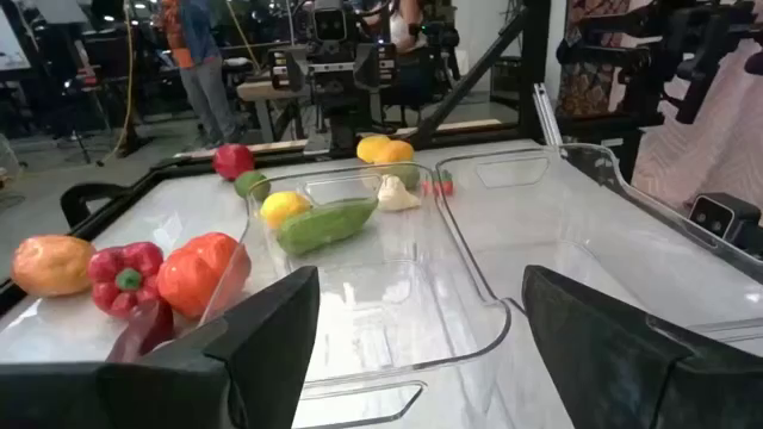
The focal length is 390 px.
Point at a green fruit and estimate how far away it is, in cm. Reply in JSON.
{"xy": [329, 222], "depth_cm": 44.5}
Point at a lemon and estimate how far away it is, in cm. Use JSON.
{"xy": [284, 204], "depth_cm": 47.3}
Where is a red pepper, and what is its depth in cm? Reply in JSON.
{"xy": [123, 267], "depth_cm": 35.8}
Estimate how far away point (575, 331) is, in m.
0.081
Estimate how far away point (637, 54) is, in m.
0.733
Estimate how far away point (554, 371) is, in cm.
8.9
